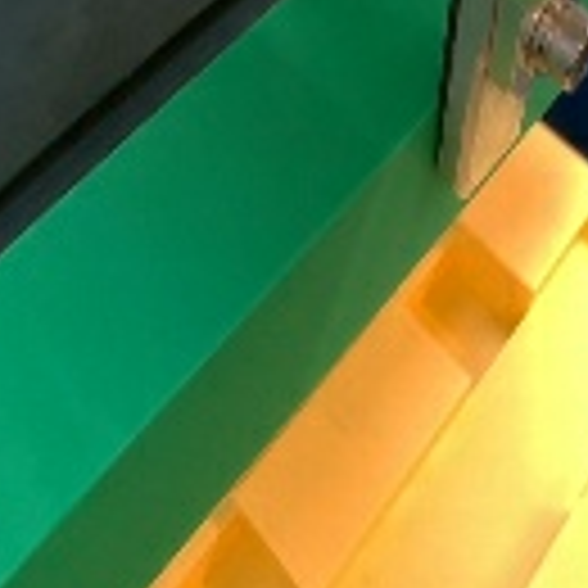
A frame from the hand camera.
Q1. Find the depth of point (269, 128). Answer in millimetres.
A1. 125 millimetres.

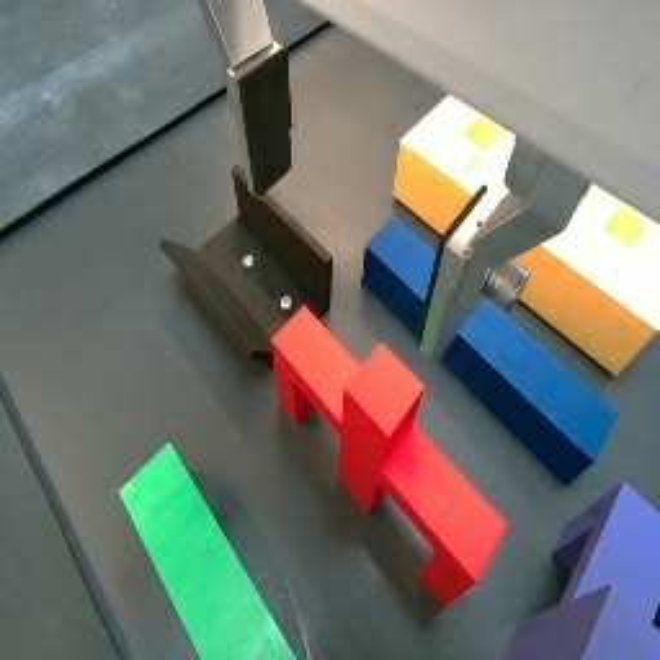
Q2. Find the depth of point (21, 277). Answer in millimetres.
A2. 368 millimetres.

